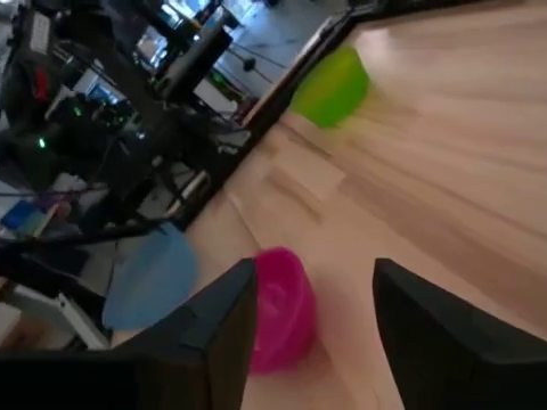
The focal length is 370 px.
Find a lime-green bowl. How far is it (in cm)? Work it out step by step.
Pixel: (331, 92)
Edge pixels: (308, 119), (359, 59)
Span in the image = √((359 - 308)² + (119 - 59)²) = 79 px
Physical span ≈ 10.3 cm
Distance from the camera = focal length · physical span / span in the image = 370 · 10.3 / 79 = 48.2 cm
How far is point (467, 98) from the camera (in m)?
0.35
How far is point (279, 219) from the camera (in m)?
0.47
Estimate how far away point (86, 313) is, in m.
0.67
